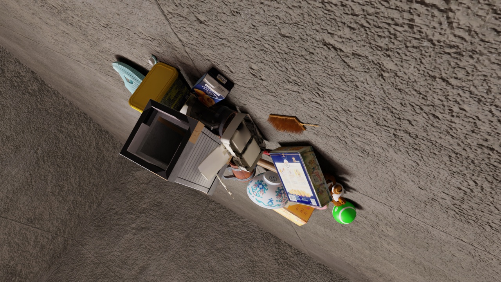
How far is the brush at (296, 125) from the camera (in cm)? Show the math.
Edges: (267, 119), (319, 126)
Real size across the view: about 10.9 cm
Size in pixels = sqrt((319 - 267)^2 + (126 - 119)^2) = 52 px
Focal length: about 360 px
Depth = focal length * real size / size in pixels = 360 * 10.9 / 52 = 75.5 cm
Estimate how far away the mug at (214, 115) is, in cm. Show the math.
Edges: (188, 98), (229, 124)
Real size across the view: about 12.0 cm
Size in pixels = sqrt((229 - 188)^2 + (124 - 98)^2) = 49 px
Depth = focal length * real size / size in pixels = 360 * 12.0 / 49 = 88.2 cm
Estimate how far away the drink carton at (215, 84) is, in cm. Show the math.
Edges: (223, 74), (200, 101)
Real size across the view: about 7.8 cm
Size in pixels = sqrt((223 - 200)^2 + (101 - 74)^2) = 35 px
Depth = focal length * real size / size in pixels = 360 * 7.8 / 35 = 80.2 cm
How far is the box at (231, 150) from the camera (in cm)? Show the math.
Edges: (249, 115), (205, 179)
Real size across the view: about 19.5 cm
Size in pixels = sqrt((249 - 205)^2 + (179 - 115)^2) = 78 px
Depth = focal length * real size / size in pixels = 360 * 19.5 / 78 = 90.0 cm
